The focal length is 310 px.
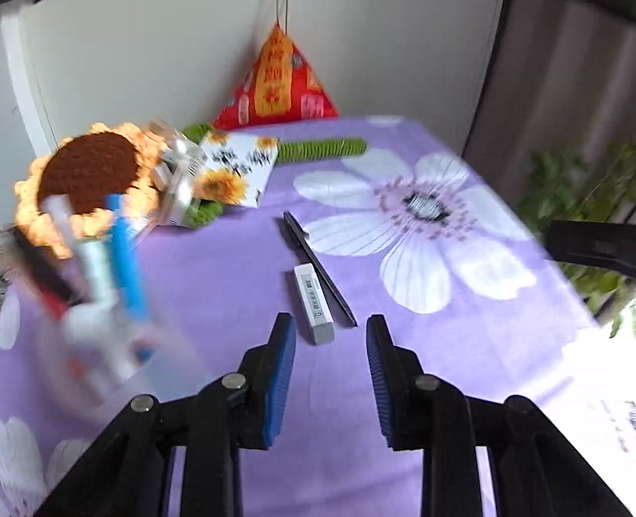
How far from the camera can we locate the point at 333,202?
0.999 ft

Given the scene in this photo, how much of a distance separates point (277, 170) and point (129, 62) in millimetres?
408

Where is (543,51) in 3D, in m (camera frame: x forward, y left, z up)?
(0.476, -0.549, 0.506)

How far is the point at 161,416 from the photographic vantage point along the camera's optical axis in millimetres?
70

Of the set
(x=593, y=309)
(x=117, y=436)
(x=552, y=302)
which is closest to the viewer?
(x=117, y=436)

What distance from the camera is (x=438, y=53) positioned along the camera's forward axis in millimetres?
569

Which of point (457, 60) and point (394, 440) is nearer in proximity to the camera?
point (394, 440)

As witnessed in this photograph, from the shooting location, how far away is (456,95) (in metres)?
0.68

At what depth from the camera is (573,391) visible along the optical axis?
0.554 feet

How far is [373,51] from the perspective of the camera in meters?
0.54

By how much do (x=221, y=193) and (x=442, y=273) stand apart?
210mm

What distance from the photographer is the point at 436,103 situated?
0.68 m

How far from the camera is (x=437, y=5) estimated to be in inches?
18.51

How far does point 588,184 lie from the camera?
0.40 metres

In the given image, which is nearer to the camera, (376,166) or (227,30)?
(376,166)

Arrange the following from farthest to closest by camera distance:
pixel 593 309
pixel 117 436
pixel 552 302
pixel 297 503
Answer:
1. pixel 593 309
2. pixel 552 302
3. pixel 297 503
4. pixel 117 436

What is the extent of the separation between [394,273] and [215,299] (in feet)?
0.47

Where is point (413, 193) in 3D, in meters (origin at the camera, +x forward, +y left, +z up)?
(0.319, -0.104, 0.071)

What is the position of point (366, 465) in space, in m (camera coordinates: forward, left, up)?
(0.152, -0.027, -0.124)

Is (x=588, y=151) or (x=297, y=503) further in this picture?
(x=588, y=151)

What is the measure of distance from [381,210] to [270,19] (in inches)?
17.34

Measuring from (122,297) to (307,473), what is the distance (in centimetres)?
13.8

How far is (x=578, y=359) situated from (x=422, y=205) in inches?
8.79
